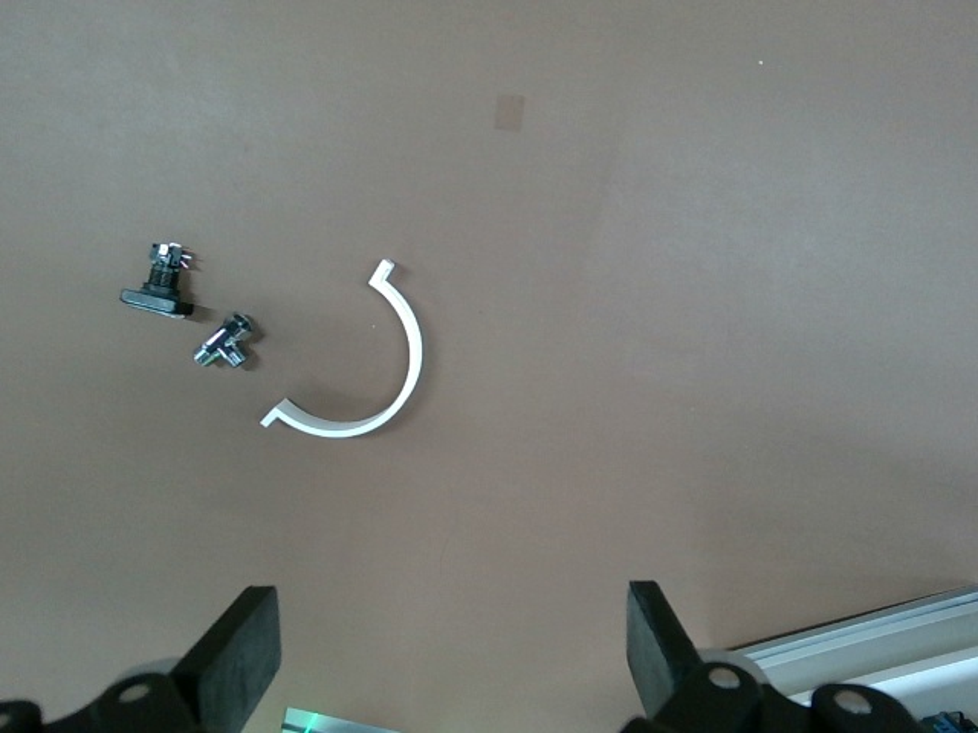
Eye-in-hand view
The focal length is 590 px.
Lining up with the white clip at pixel (414, 359) — what's the left/right and up/down move for the gripper? Measure in inches. Count right and up as positive.
[-2.4, 1.6]

How far is it, along the gripper's heading, from the fingertips to the white clip at pixel (414, 359)? Measure in inches.
15.0

